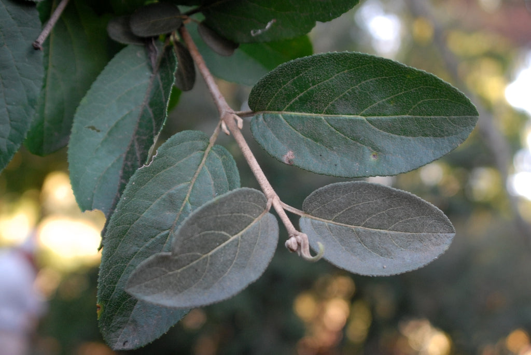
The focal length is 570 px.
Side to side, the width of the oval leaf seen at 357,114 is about 3.6 centimeters.
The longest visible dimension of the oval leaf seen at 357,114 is 6.6 centimeters.
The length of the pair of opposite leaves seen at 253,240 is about 8.8 centimeters.
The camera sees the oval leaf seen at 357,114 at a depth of 16.8 centimeters.
